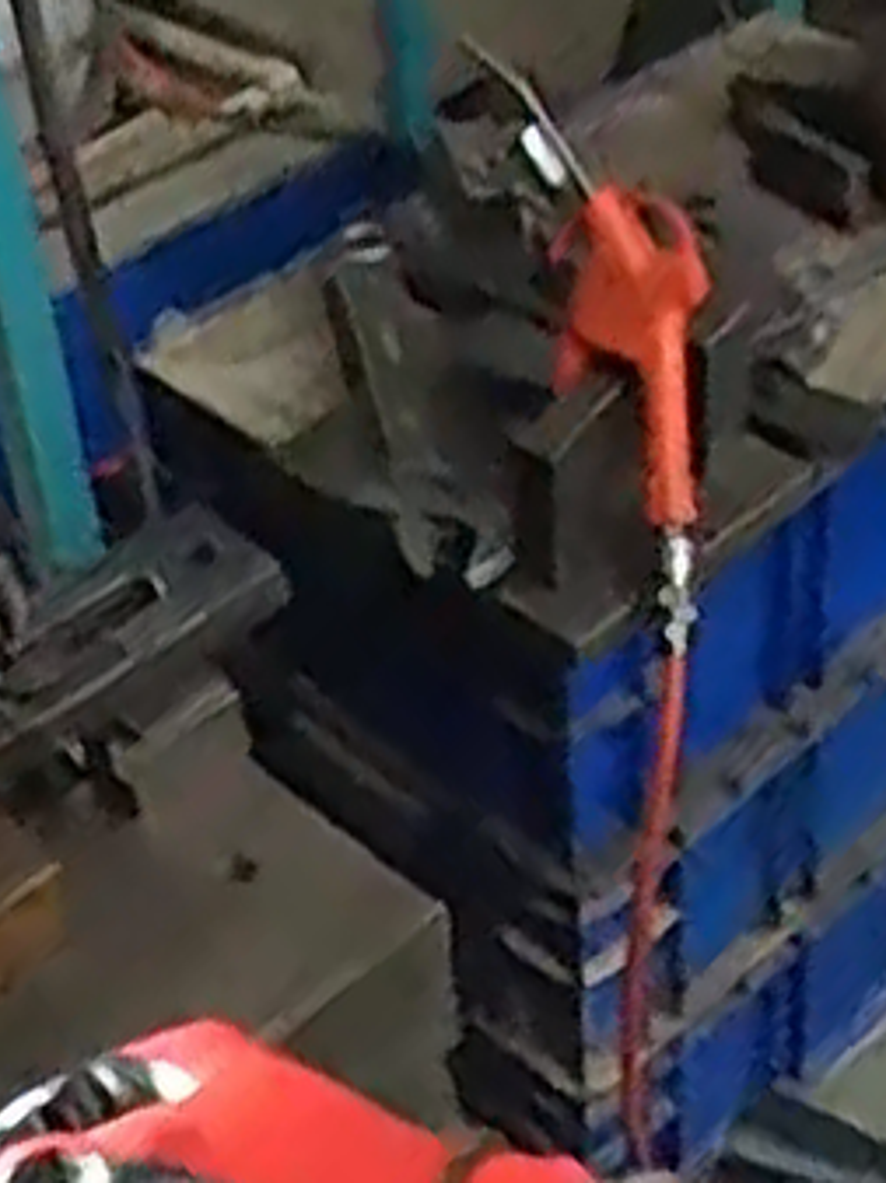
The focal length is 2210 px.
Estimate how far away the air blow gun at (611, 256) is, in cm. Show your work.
Edge pixels: (471, 44), (687, 527)
Physical size: about 23.8 cm
Size in the image = sqrt((687 - 471)^2 + (527 - 44)^2) = 529 px
Distance from the camera = focal length * physical size / size in the image = 2210 * 23.8 / 529 = 99.4 cm
